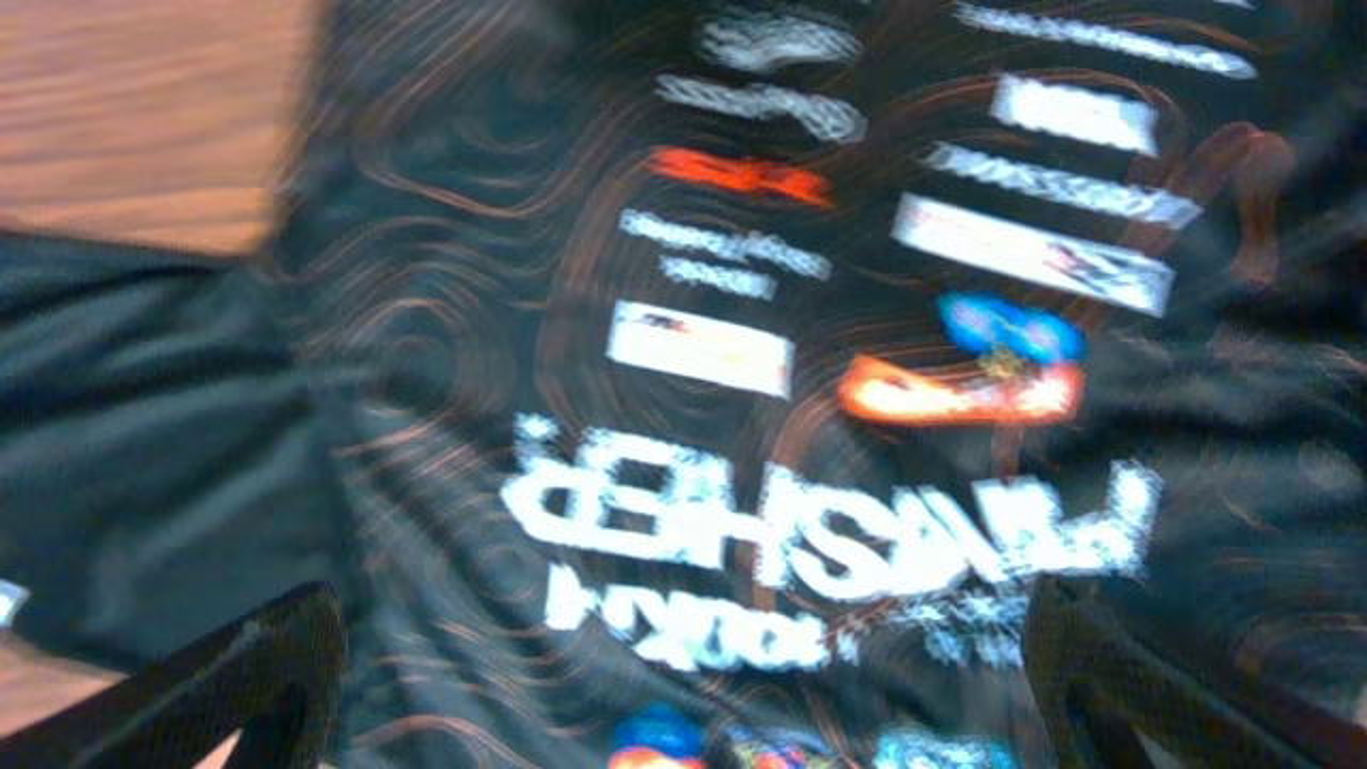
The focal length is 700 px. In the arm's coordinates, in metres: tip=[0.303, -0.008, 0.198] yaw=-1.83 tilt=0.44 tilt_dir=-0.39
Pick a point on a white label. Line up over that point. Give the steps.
White label: pixel (1098, 270)
Going straight down, the gripper lands at: (650, 463)
Error right in the picture: about 0.201 m
Error up in the picture: about 0.086 m
Picture right, in the arm's axes = (cos(yaw), sin(yaw)) = (cos(-1.83), sin(-1.83)) = (-0.256, -0.967)
Picture up, in the arm's axes = (-sin(yaw), cos(yaw)) = (0.967, -0.256)
Move = error right * picture right + error up * picture up = 0.201 * (-0.256, -0.967) + 0.086 * (0.967, -0.256) = (0.032, -0.216) m
New position = tip + move = (0.303, -0.008) + (0.032, -0.216) = (0.335, -0.224) m
Distance to move = sqrt(0.032^2 + (-0.216)^2) = 0.218 m
Already lined up (within 0.02 m)? 0.218 >= 0.02, so no
